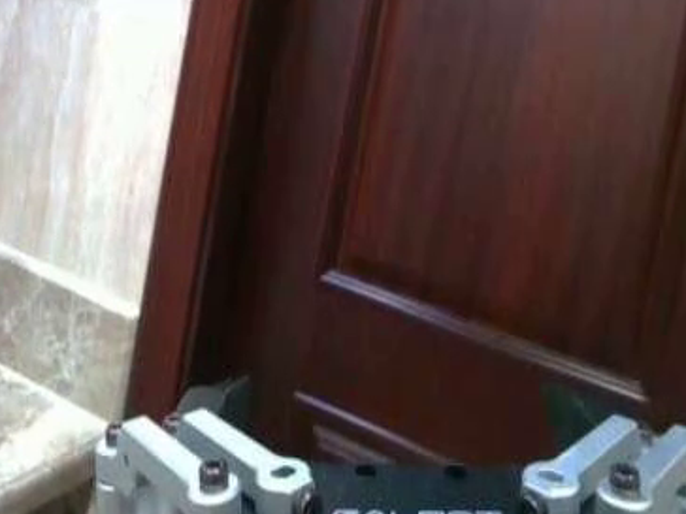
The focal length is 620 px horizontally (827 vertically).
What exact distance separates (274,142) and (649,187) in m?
0.475

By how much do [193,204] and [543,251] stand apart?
43.3 centimetres

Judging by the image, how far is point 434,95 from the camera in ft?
2.541

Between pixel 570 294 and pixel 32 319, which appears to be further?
pixel 32 319

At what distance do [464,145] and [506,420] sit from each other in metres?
0.260

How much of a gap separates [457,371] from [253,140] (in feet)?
1.139

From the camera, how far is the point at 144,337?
2.648 feet

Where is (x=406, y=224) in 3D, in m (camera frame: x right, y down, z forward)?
(0.082, -0.032, 0.795)

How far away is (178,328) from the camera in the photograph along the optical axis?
2.575ft

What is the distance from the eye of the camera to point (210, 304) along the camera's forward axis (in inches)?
32.06

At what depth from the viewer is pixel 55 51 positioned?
0.880 m

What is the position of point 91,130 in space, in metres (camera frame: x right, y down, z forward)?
(-0.350, -0.133, 0.863)

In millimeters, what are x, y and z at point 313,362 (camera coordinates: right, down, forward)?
(-39, 105, 842)

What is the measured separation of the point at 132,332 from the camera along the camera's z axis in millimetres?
828

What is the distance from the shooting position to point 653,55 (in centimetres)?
68.8

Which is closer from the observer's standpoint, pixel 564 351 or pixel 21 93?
pixel 564 351

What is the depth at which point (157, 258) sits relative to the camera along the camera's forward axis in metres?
0.795

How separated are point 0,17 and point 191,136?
38.2 centimetres

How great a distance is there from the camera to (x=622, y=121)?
0.702 m

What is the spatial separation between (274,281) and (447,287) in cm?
23.6

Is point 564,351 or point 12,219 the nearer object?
point 564,351
